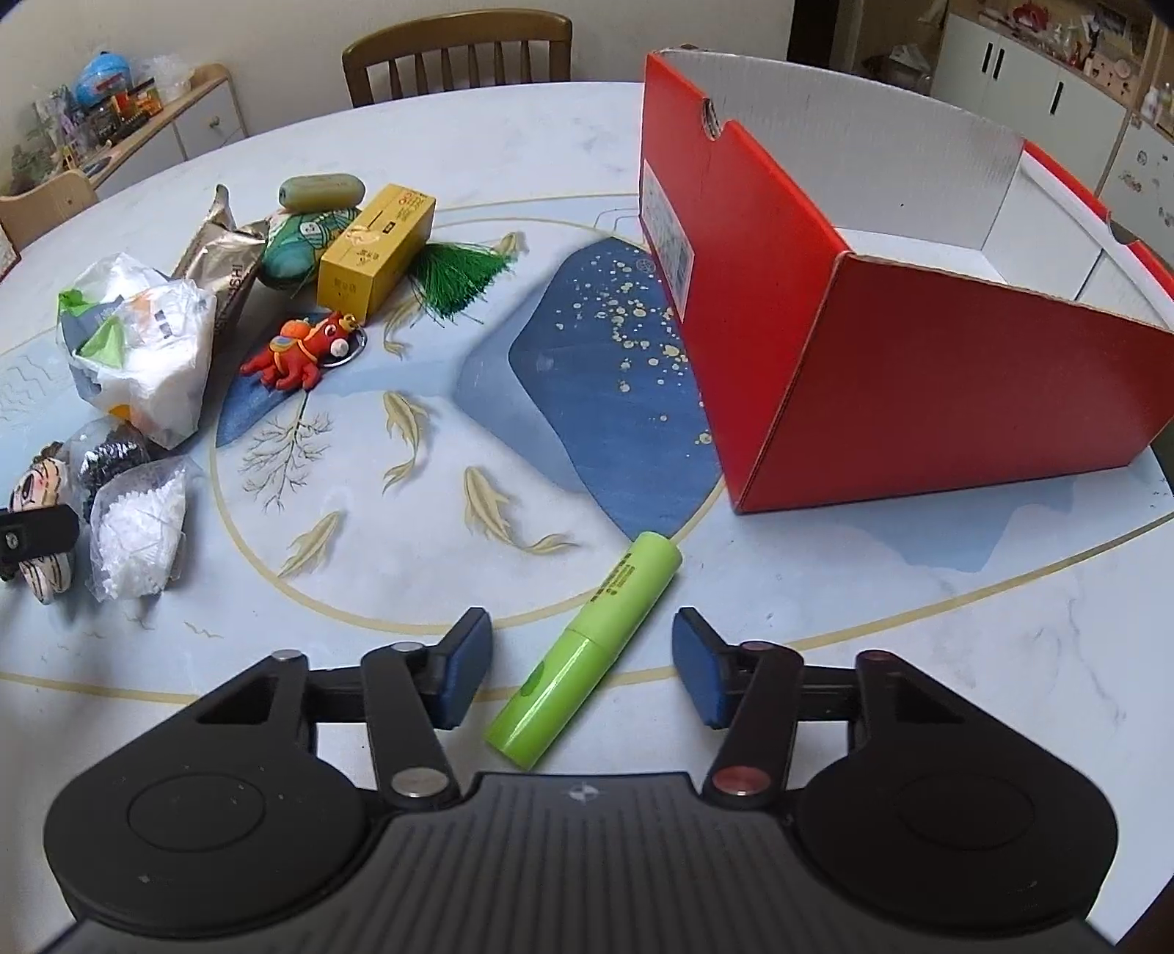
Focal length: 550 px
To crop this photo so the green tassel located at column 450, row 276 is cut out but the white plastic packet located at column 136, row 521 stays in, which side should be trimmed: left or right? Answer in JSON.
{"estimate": "right"}
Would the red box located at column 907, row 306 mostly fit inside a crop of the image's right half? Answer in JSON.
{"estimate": "yes"}
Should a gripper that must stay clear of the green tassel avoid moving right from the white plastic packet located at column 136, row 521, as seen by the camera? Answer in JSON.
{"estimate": "yes"}
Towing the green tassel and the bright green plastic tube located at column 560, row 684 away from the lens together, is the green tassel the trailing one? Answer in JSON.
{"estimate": "no"}
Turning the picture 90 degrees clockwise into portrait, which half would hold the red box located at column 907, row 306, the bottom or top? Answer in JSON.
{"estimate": "bottom"}
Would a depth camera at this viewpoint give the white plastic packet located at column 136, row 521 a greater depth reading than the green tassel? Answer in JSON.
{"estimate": "no"}
